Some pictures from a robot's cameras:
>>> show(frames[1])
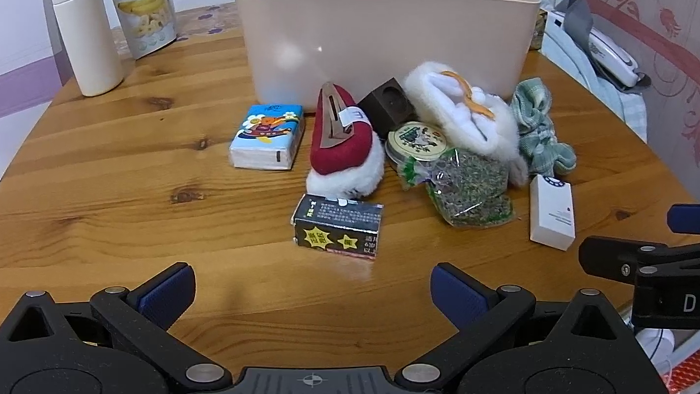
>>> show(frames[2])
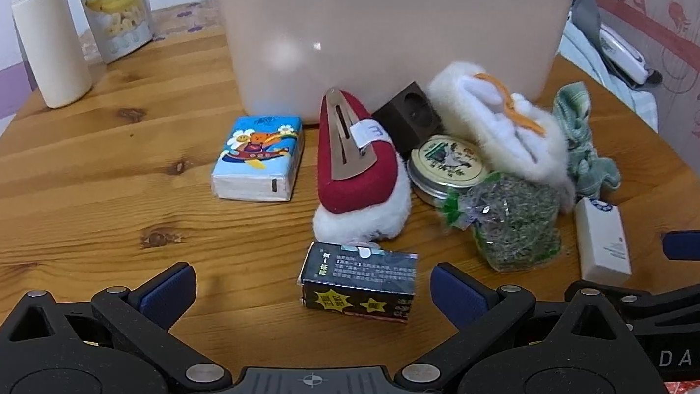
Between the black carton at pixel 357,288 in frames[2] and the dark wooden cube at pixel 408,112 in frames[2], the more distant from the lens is the dark wooden cube.
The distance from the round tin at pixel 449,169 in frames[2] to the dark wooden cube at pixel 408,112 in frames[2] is 4.3 cm.
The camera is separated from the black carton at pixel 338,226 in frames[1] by 21.1 cm.
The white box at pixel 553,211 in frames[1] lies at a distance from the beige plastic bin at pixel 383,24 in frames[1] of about 18.9 cm.
